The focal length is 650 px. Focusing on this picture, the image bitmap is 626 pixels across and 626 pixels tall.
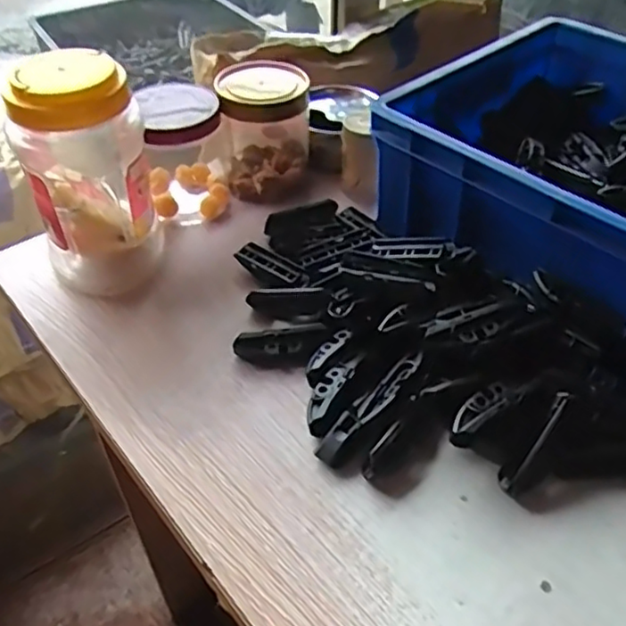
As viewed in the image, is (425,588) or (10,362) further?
(10,362)

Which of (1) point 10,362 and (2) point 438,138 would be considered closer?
(2) point 438,138

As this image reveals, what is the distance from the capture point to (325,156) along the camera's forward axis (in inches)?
25.46

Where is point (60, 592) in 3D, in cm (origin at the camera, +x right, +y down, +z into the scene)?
(-43.2, 47.7, 110.3)

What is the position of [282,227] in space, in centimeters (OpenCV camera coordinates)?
(-2.7, -7.6, 57.6)

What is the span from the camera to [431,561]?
1.229 ft

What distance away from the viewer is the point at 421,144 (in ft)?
1.573

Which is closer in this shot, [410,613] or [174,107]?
[410,613]

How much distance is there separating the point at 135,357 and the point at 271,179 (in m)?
0.227

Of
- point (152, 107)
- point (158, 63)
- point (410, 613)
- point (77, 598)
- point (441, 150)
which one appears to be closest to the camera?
point (410, 613)

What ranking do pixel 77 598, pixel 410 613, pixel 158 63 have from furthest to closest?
pixel 158 63
pixel 77 598
pixel 410 613

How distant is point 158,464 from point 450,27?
716mm

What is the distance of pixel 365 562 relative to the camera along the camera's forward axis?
1.225ft

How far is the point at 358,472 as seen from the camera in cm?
41.1

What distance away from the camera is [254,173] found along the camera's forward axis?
644 millimetres

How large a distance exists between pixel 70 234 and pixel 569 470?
41.0cm

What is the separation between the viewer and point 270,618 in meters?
0.354

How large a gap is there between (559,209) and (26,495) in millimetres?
1061

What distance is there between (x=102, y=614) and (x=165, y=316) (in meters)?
0.787

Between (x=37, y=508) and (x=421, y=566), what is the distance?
96.2cm

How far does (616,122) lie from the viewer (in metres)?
0.582

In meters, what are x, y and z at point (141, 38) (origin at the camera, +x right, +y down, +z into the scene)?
(-0.386, -0.616, 1.452)

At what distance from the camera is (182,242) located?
589mm
